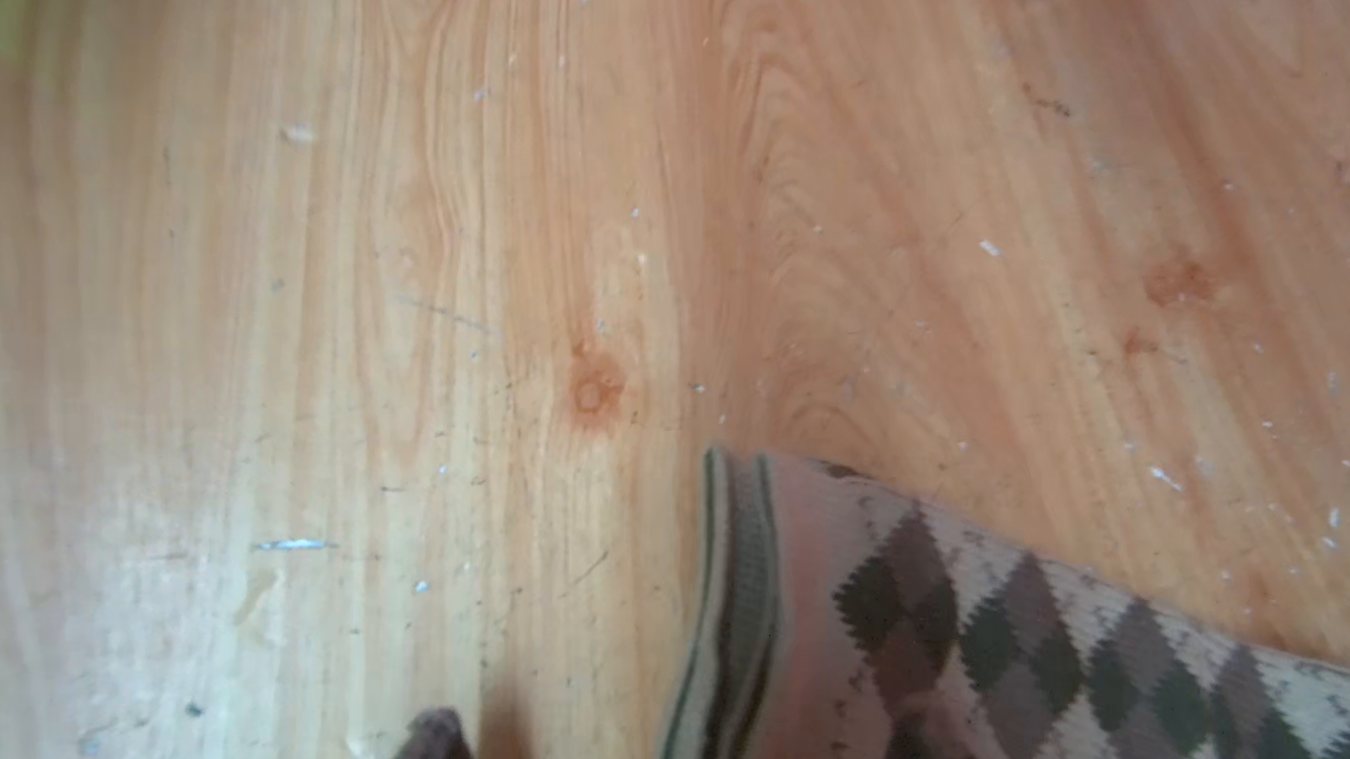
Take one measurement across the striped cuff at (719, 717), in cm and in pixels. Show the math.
Actual span ≈ 1.5 cm
Endpoints: (671, 710), (758, 723)
Span in pixels = √((758 − 671)² + (723 − 710)²) = 88 px
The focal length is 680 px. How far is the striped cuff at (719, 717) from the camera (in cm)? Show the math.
Distance = focal length × actual span / span in pixels = 680 × 1.5 / 88 = 11.6 cm
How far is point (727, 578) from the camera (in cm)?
11.6
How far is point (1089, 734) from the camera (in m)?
0.129
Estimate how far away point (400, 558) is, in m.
0.115
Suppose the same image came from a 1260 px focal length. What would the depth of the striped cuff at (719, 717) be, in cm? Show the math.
Distance = focal length × actual span / span in pixels = 1260 × 1.5 / 88 = 21.5 cm
